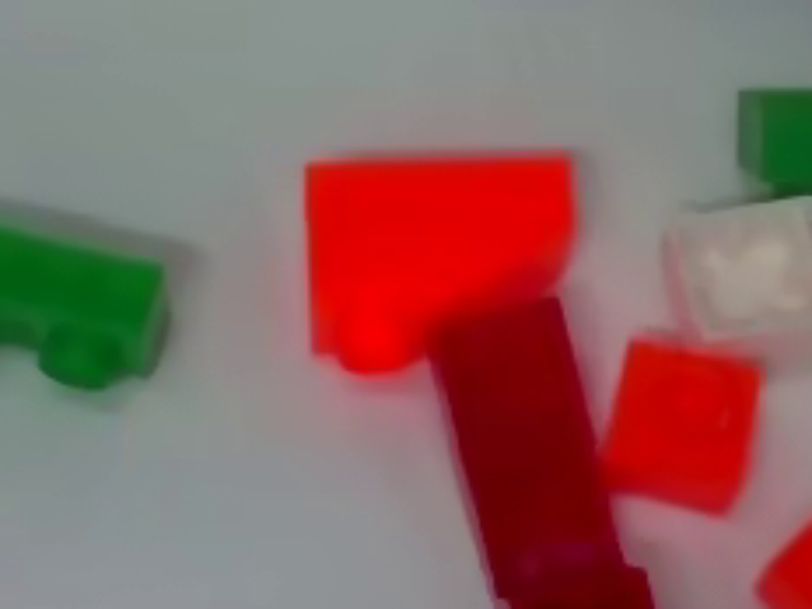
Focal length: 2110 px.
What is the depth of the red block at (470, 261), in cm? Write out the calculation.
Real size ≈ 3.1 cm
Edge pixels: (310, 267), (566, 259)
Size in the image = √((566 − 310)² + (267 − 259)²) = 256 px
Distance from the camera = focal length × real size / size in the image = 2110 × 3.1 / 256 = 25.6 cm
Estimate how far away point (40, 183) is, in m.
0.269
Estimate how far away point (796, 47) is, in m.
0.275
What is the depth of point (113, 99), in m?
0.274
